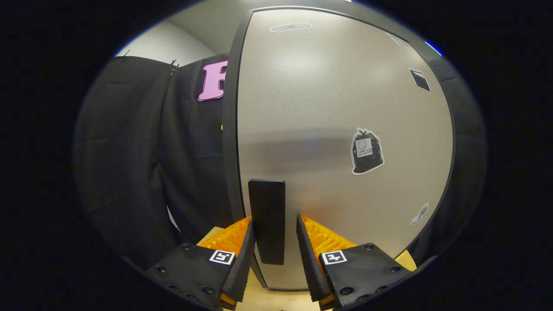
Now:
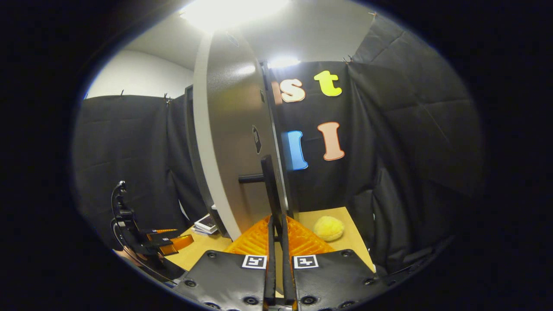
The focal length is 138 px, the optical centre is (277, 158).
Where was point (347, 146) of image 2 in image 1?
hidden
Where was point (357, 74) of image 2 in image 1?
hidden
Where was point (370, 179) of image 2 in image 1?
hidden
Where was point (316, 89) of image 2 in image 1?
hidden
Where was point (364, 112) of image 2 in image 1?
hidden
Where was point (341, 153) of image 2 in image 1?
hidden
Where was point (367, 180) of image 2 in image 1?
hidden
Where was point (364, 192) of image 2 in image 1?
hidden
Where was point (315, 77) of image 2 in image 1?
hidden
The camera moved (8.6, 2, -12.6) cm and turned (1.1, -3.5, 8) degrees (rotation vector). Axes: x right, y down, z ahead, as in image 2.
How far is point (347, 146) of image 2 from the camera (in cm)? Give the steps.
In image 1: hidden, so can't triangulate
Depth by eye ~ 97.2 cm
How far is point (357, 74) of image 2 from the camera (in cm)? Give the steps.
In image 1: hidden, so can't triangulate
Depth by eye ~ 77.1 cm
